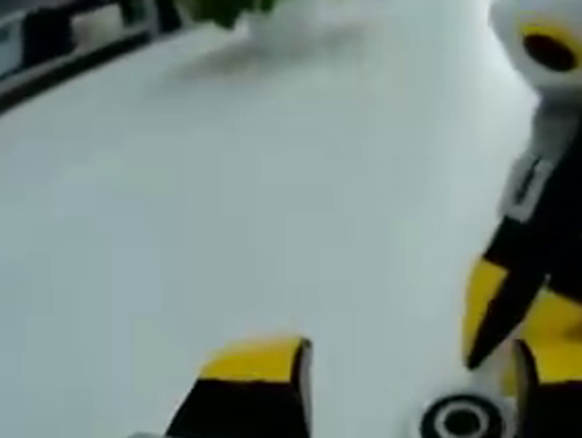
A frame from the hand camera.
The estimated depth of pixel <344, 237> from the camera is 0.290 m.
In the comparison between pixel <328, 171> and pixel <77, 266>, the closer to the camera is pixel <77, 266>.
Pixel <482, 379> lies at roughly 0.178 m from the camera.
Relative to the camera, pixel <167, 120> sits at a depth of 0.564 m.
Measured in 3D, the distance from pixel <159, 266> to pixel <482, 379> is 0.218 m.
